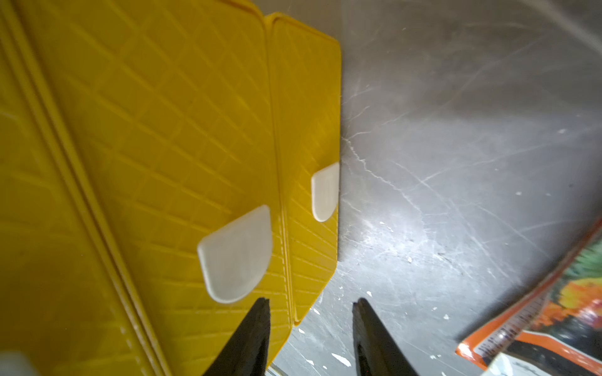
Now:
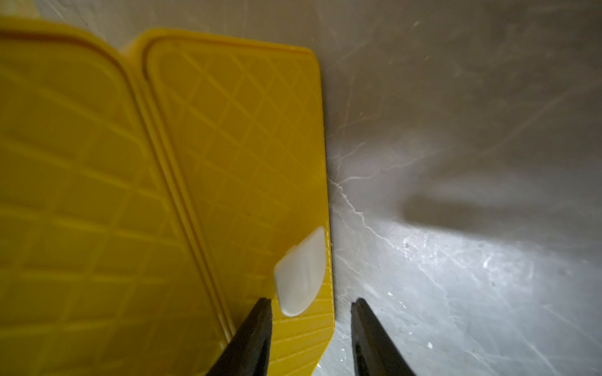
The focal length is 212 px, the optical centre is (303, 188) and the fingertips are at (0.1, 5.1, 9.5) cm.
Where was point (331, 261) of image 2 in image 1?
[338, 204]
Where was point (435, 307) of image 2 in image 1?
[413, 226]
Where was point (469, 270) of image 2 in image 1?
[435, 190]
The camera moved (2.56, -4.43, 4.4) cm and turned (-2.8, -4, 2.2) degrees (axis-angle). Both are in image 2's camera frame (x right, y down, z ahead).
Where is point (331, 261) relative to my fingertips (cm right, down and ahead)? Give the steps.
In image 1: (338, 204)
Lens distortion: small
With the camera's turn undone = (338, 204) rotated by (2.8, 4, -2.2) degrees = (354, 192)
Shift in y = 192 - 261 = -69 px
Pixels from centre = 192 - 188 = 4 px
Depth = (focal length · move down - pixels from centre · move ahead) / shift = (212 · (-4.43) - 4 · 4.4) / (-69) = (-939.16 - 17.6) / (-69) = -956.76 / (-69) = 13.9 cm
Right of the camera ≈ 1.8 cm
Down from the camera ≈ 4.5 cm
From the fingertips = (right, down, depth) - fingertips = (1.8, 4.5, 13.9) - (0.1, 5.1, 9.5) = (1.7, -0.6, 4.4) cm
Would closing now pinch that exact spot? no
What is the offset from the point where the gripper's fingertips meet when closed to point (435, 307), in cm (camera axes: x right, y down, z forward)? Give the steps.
In image 1: (413, 226)
Lens distortion: small
With the camera's turn undone = (413, 226) rotated by (2.8, 4, -2.2) degrees = (433, 212)
Shift in y = 212 - 307 = -95 px
Pixels from centre = 212 - 188 = 24 px
Depth = (focal length · move down - pixels from centre · move ahead) / shift = (212 · (-4.43) - 24 · 4.4) / (-95) = (-939.16 - 105.6) / (-95) = -1044.76 / (-95) = 11.0 cm
Right of the camera ≈ 6.9 cm
Down from the camera ≈ 5.8 cm
From the fingertips = (right, down, depth) - fingertips = (6.9, 5.8, 11.0) - (0.1, 5.1, 9.5) = (6.8, 0.7, 1.5) cm
Would closing now pinch that exact spot? no
